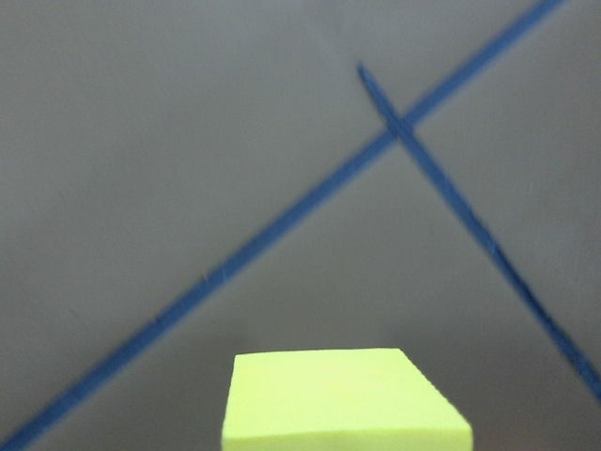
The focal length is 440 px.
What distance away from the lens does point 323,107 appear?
0.783 ft

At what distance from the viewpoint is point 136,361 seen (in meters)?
0.224

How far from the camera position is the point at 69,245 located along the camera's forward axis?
0.733 ft

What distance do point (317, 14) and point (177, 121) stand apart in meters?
0.097

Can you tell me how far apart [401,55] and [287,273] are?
136mm

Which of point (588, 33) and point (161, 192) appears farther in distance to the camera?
point (588, 33)

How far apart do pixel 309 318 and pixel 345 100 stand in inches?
4.72

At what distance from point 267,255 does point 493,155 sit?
138 millimetres

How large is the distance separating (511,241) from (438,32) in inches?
4.89

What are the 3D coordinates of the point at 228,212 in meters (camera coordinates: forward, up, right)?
(0.231, 0.008, -0.038)

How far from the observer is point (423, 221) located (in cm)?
24.0

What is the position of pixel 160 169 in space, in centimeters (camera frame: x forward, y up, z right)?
(22.9, 3.1, -7.4)

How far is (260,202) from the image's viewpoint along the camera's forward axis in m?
0.233

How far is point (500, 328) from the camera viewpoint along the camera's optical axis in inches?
9.45

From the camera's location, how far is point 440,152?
0.243 m

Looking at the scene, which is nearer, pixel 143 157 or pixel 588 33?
pixel 143 157

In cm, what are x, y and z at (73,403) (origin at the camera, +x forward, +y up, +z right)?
(22.0, -8.9, -11.5)

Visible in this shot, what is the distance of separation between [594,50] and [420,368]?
211 mm

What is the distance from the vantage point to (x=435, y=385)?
0.772 feet

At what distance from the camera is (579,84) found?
0.252 meters
